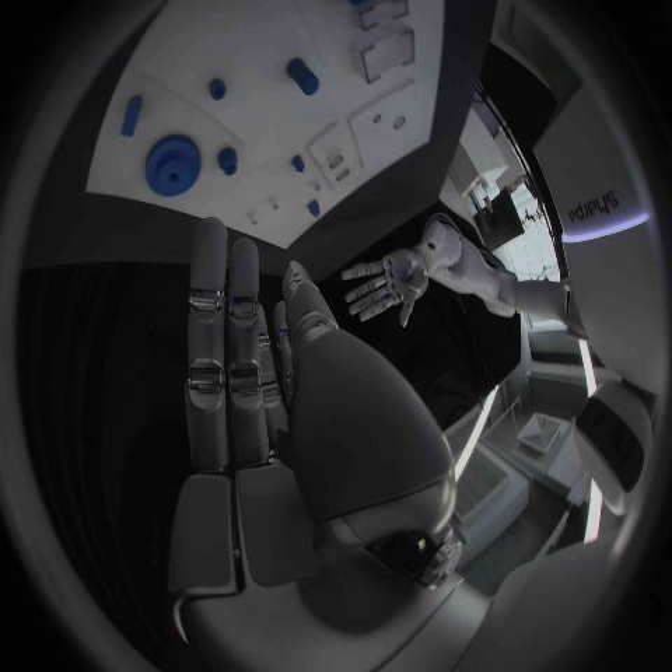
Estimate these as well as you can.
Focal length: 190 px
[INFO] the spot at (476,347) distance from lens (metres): 1.079
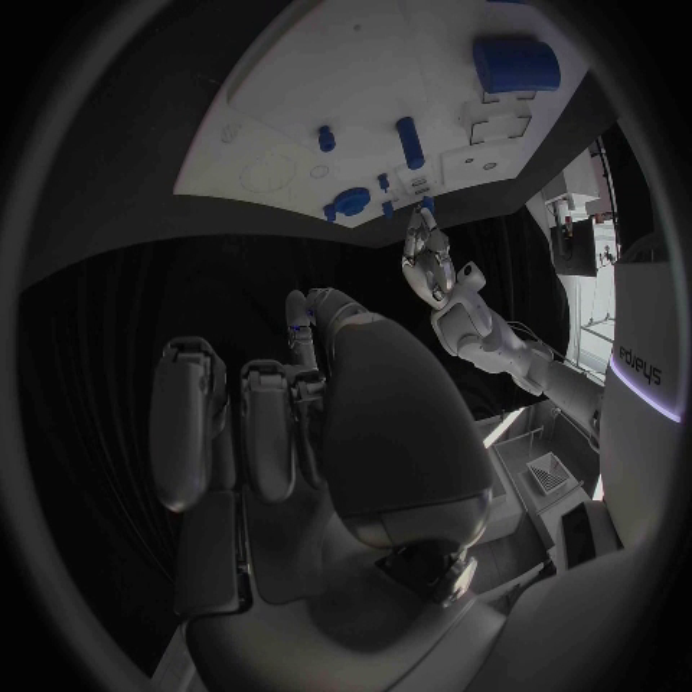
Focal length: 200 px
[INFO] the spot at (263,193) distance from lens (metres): 0.207
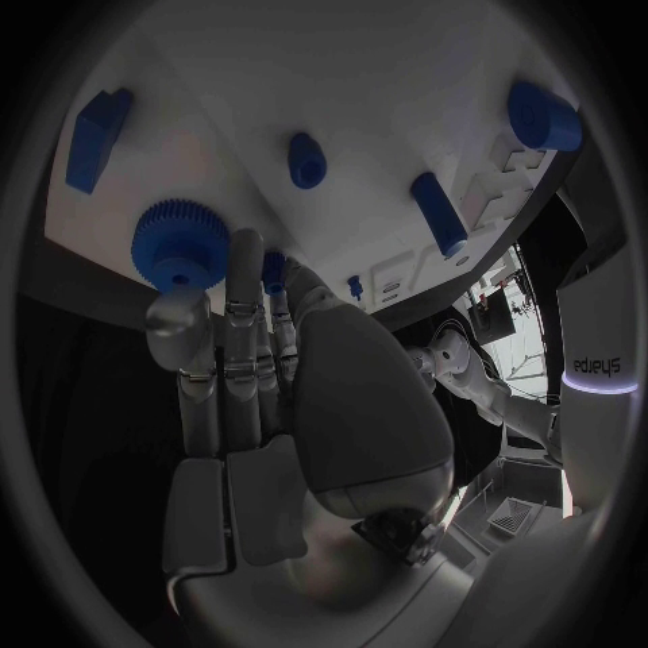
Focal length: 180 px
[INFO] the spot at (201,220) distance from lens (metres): 0.072
